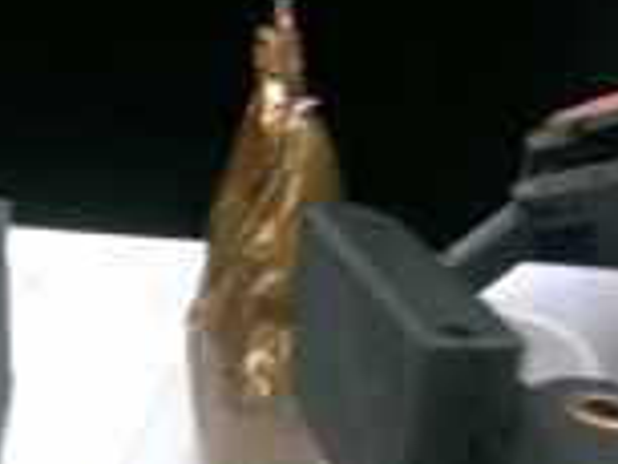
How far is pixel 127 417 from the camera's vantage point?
366mm

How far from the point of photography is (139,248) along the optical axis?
485 mm

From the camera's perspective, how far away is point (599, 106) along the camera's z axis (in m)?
0.35

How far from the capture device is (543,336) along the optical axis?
0.855 ft

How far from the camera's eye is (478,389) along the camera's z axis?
0.277 ft

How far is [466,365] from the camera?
8.3 cm

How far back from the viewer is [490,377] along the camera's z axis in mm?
84

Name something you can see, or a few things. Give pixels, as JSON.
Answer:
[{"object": "pouch", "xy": [264, 361]}]

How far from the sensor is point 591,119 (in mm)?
348
